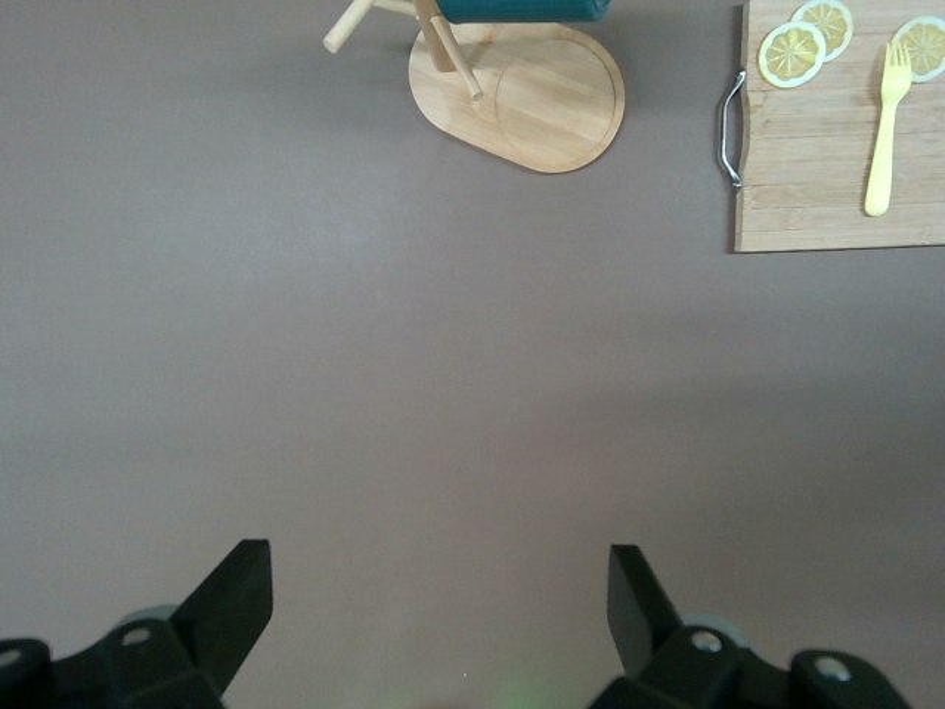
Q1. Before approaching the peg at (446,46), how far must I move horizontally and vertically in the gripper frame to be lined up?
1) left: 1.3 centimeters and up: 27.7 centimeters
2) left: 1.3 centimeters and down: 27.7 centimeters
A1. 1)

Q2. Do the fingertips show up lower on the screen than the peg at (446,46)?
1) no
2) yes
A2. 2)

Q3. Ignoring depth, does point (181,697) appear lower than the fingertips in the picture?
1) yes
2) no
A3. 1)

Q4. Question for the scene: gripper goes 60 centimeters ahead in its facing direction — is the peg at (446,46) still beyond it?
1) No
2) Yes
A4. 1)

